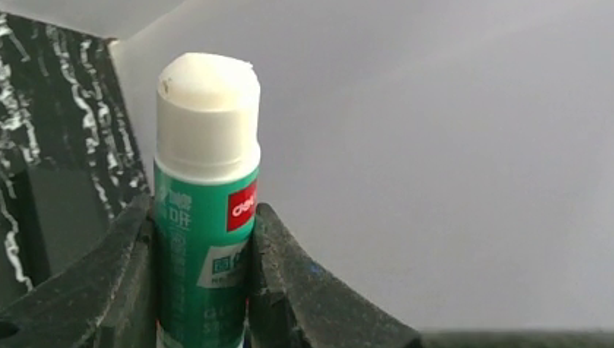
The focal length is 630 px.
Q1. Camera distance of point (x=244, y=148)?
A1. 11 centimeters

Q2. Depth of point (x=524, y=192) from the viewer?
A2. 77 centimeters

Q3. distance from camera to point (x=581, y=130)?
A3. 75 centimeters

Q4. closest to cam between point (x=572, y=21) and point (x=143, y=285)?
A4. Point (x=143, y=285)

